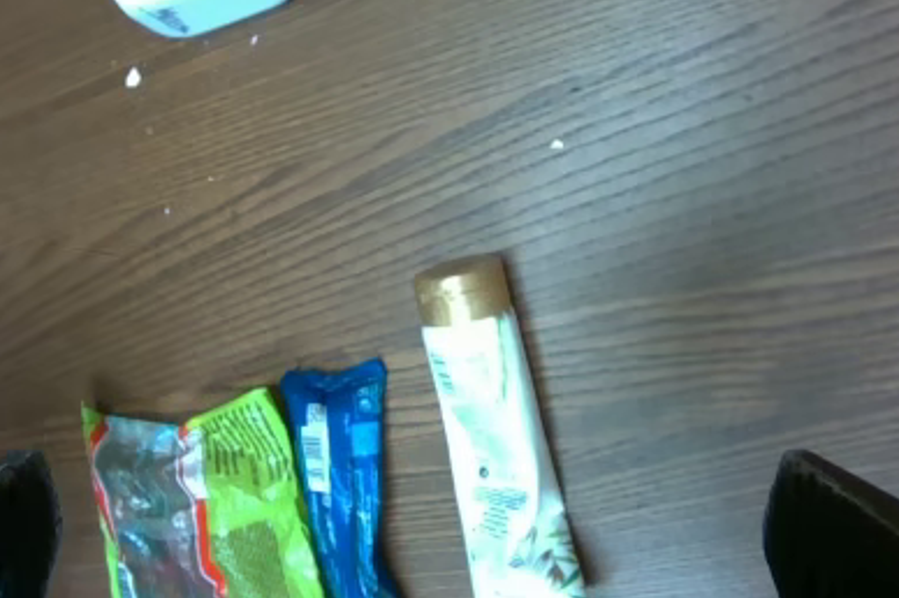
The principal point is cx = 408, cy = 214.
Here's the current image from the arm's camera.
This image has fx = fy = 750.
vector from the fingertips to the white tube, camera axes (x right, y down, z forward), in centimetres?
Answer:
[5.5, 12.1, 28.3]
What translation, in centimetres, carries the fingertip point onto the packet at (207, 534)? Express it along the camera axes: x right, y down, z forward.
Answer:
[-12.3, 16.3, 36.7]
